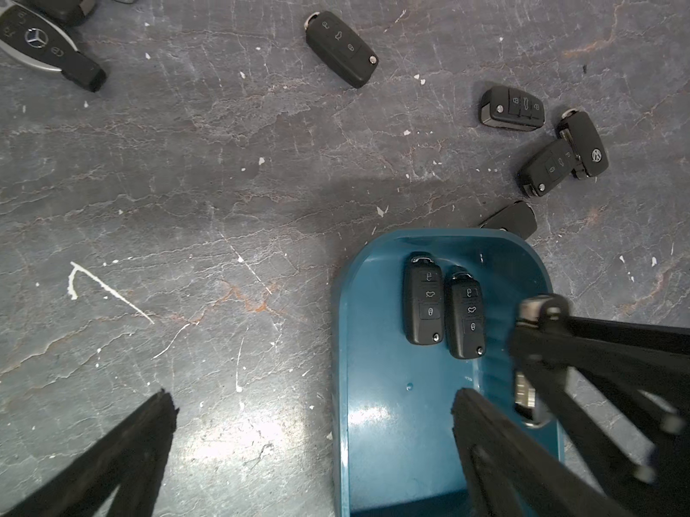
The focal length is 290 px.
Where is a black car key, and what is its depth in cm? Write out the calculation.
Location: (333, 40)
Endpoints: (325, 62), (354, 32)
Apparent size = √((354 − 325)² + (62 − 32)²) = 42 px
Actual size ≈ 3.4 cm
Distance from the camera = focal length × actual size / apparent size = 290 × 3.4 / 42 = 23.5 cm
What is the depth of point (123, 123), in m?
0.22
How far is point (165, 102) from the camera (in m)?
0.23
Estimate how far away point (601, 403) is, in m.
0.30
